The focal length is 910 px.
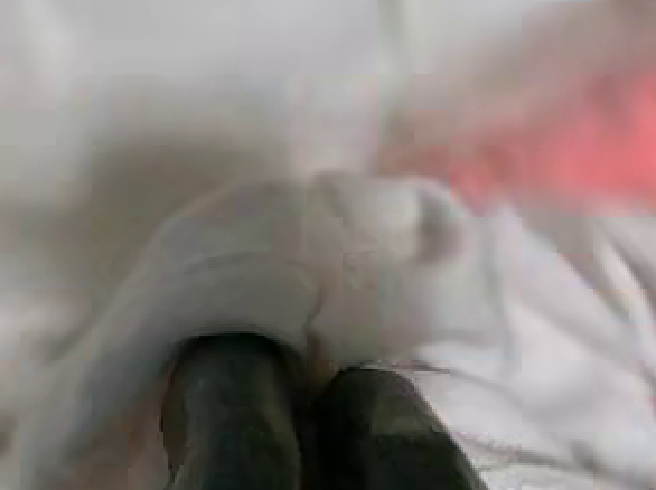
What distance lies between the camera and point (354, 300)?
9.8 cm

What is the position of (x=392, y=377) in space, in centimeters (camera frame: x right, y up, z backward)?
(0.6, -1.2, -8.3)

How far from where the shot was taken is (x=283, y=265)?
0.09 m

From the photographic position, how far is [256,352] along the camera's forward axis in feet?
0.27

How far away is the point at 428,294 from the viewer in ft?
0.35

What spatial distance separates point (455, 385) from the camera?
117 millimetres

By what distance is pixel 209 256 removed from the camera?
9.2 centimetres

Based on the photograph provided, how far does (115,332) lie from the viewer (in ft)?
0.30

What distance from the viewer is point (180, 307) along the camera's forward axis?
3.44 inches

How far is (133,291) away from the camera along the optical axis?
9.4cm
